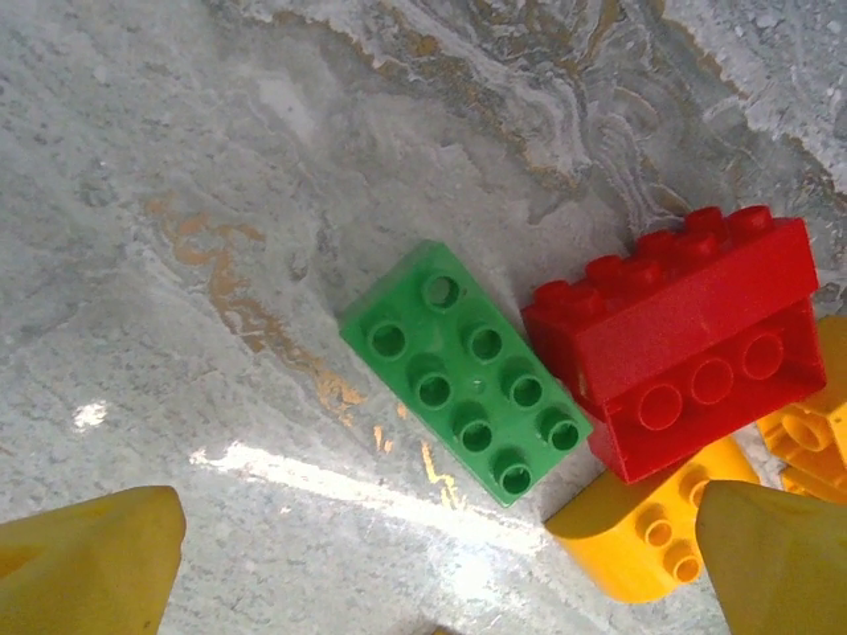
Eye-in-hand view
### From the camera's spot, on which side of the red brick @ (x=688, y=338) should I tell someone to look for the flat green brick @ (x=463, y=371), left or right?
Left

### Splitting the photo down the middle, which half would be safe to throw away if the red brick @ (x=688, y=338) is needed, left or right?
Left

